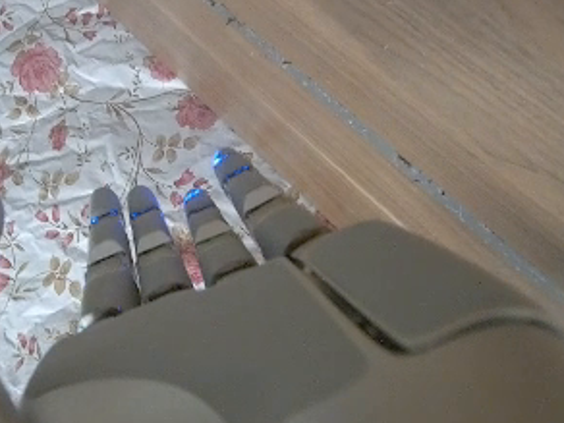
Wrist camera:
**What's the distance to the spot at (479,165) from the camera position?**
29.4 centimetres

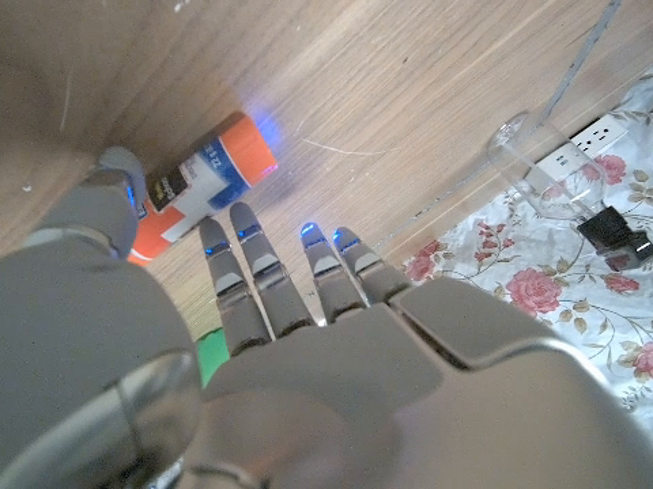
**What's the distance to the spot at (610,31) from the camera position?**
31.9 centimetres

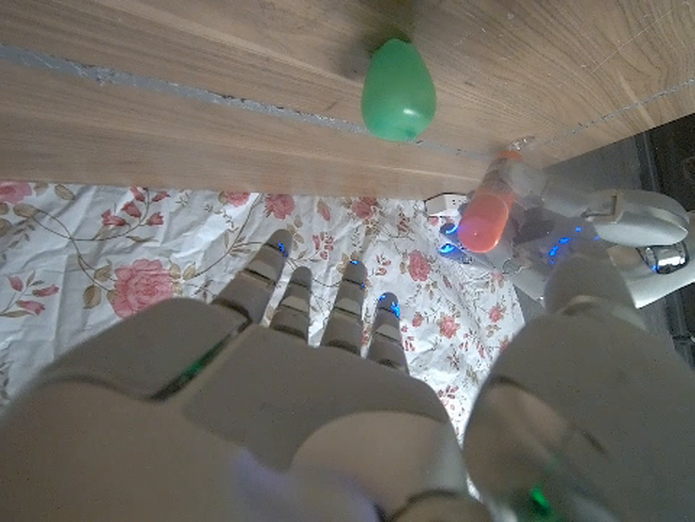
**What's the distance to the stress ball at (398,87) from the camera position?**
27.3 centimetres

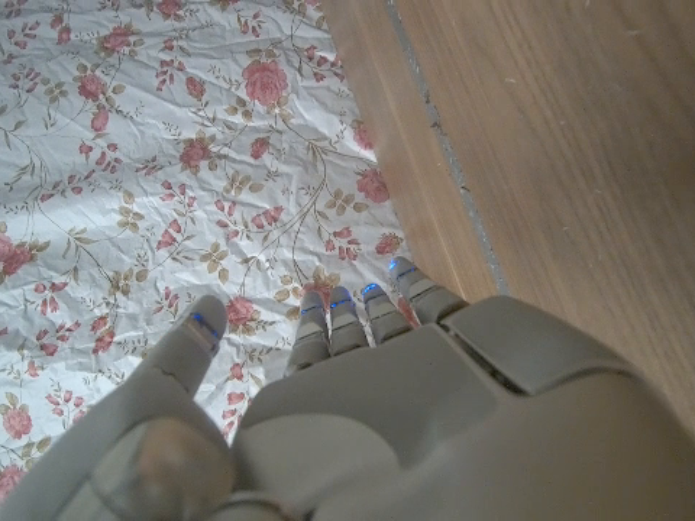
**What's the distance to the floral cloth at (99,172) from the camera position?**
56.8 centimetres

